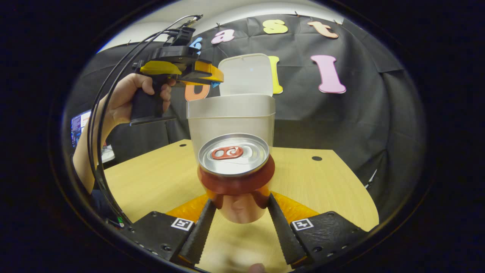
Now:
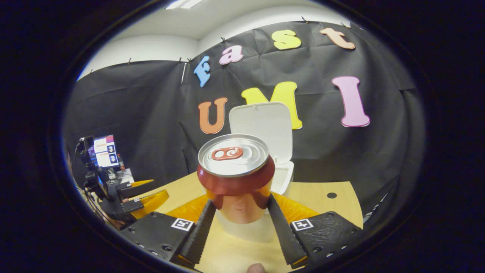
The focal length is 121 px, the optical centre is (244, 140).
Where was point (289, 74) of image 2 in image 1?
[273, 51]
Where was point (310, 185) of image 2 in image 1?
[292, 148]
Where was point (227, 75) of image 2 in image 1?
[216, 52]
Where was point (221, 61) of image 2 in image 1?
[213, 41]
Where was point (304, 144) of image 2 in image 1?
[284, 106]
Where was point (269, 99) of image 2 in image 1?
hidden
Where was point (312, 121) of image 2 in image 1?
[291, 87]
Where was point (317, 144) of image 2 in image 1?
[297, 107]
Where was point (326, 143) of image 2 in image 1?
[305, 106]
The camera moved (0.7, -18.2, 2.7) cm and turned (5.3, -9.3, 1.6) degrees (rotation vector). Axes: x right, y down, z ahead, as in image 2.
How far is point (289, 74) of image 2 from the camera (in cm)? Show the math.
In image 1: (273, 51)
Lens distortion: too large to triangulate
Estimated depth: about 54.3 cm
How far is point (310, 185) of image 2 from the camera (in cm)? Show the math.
In image 1: (292, 148)
Lens distortion: too large to triangulate
Estimated depth: about 55.0 cm
